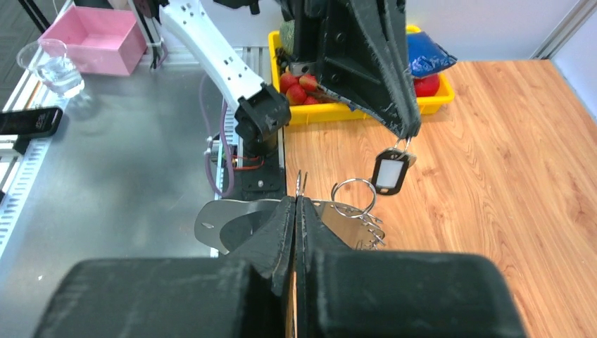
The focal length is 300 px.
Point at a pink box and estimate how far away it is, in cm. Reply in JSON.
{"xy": [100, 34], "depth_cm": 75.8}
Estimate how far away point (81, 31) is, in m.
0.74
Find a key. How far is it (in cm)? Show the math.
Position in the image: (392, 161)
Edge pixels: (375, 163), (404, 178)
Size in the image = √((404 - 375)² + (178 - 163)²) = 33 px
True size ≈ 2.3 cm
Depth = focal length × true size / size in the image = 300 × 2.3 / 33 = 20.9 cm
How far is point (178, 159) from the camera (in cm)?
59.0
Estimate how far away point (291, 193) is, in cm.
56.3
